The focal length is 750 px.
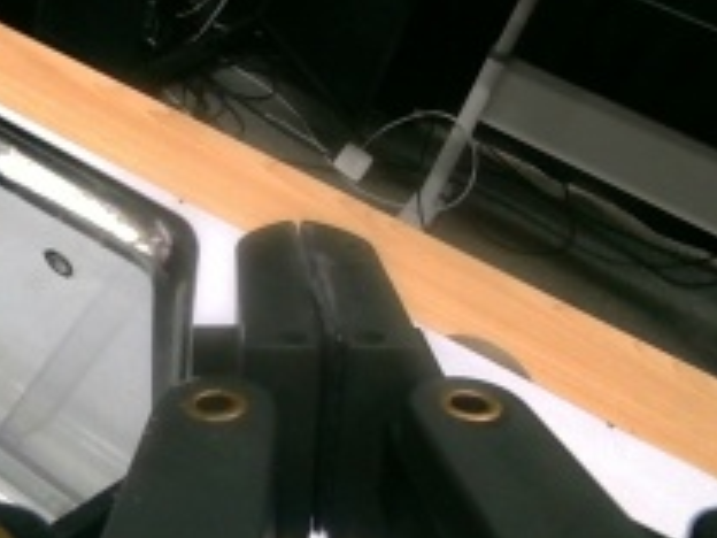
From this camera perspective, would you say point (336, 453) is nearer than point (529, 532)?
No

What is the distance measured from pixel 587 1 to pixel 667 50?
0.543ft

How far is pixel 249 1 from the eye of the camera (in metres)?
1.84

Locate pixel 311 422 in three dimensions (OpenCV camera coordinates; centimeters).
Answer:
(-0.5, 1.7, 8.1)

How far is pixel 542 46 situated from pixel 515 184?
0.57 metres

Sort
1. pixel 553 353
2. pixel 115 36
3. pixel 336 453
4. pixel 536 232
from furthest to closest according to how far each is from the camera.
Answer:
1. pixel 536 232
2. pixel 115 36
3. pixel 553 353
4. pixel 336 453

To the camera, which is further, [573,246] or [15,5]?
[573,246]

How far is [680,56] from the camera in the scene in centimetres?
145.4

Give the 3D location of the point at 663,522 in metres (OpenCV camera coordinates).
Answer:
(0.105, 0.089, 0.284)

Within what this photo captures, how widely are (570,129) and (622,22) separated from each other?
0.708 ft

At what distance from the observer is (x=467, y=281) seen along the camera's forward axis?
390 millimetres

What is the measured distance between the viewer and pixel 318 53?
1.74 meters

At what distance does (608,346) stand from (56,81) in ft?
1.07

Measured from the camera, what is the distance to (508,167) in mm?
2055

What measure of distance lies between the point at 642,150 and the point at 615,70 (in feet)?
0.54

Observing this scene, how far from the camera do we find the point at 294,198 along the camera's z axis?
0.39 meters

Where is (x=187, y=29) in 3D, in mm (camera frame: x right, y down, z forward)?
(-416, -585, 1765)

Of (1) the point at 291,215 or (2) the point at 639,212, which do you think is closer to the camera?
(1) the point at 291,215

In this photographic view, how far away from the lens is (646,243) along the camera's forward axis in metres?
1.97

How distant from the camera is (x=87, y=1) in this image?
53.88 inches

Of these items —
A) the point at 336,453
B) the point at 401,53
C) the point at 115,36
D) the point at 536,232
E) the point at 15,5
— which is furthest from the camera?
the point at 536,232

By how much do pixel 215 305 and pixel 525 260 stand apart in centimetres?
154.9

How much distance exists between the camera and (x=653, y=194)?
158.1 cm
